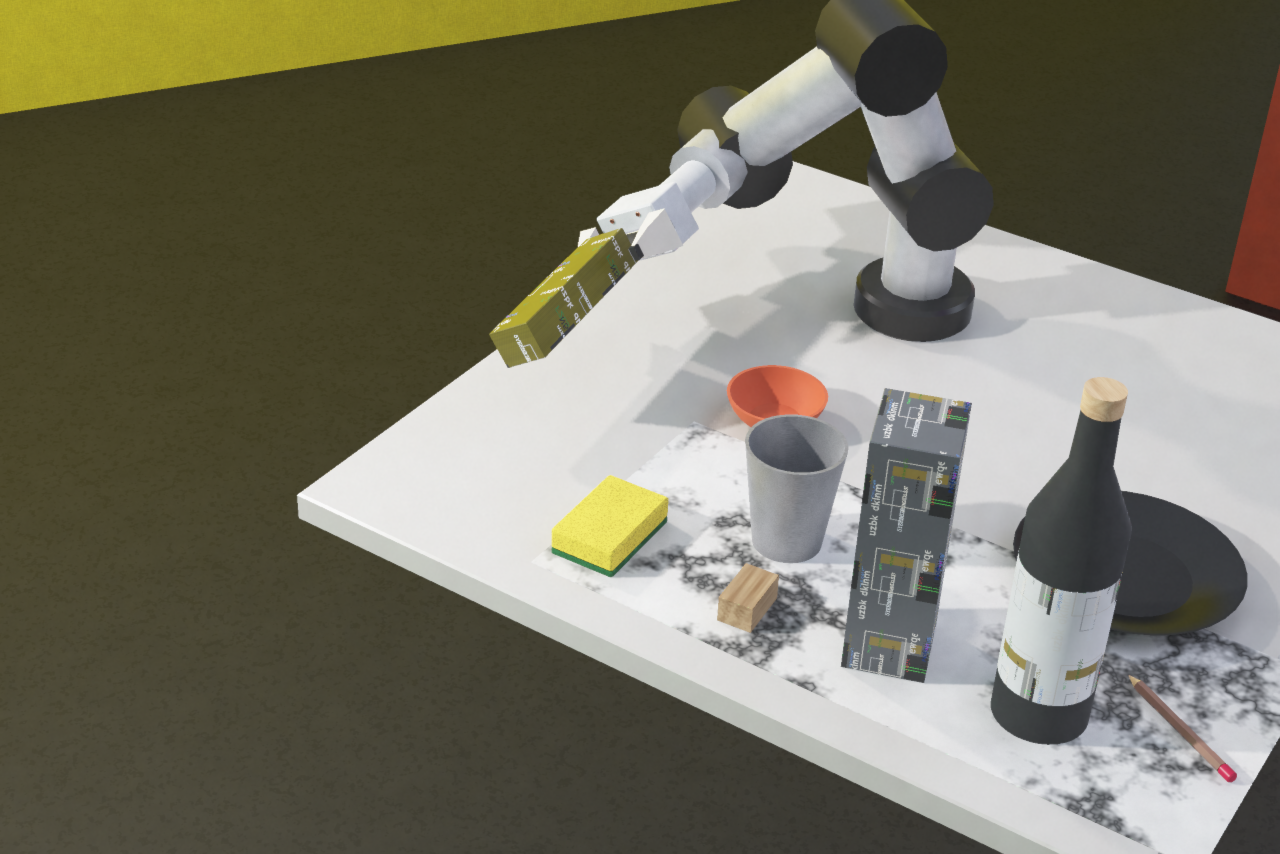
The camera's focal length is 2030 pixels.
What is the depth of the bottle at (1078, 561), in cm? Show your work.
Physical size ~ 7.4 cm
Edges: (1019, 550), (1122, 570)
Size in the image = sqrt((1122 - 1019)**2 + (570 - 550)**2) = 105 px
Distance = focal length * physical size / size in the image = 2030 * 7.4 / 105 = 143.1 cm
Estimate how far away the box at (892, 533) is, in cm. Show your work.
Physical size ~ 6.8 cm
Edges: (858, 528), (949, 542)
Size in the image = sqrt((949 - 858)**2 + (542 - 528)**2) = 92 px
Distance = focal length * physical size / size in the image = 2030 * 6.8 / 92 = 150.0 cm
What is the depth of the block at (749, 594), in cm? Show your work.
Physical size ~ 5.5 cm
Edges: (728, 623), (767, 571)
Size in the image = sqrt((767 - 728)**2 + (623 - 571)**2) = 65 px
Distance = focal length * physical size / size in the image = 2030 * 5.5 / 65 = 171.8 cm
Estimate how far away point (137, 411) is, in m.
3.376
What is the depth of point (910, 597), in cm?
154.7
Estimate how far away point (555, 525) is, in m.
1.696
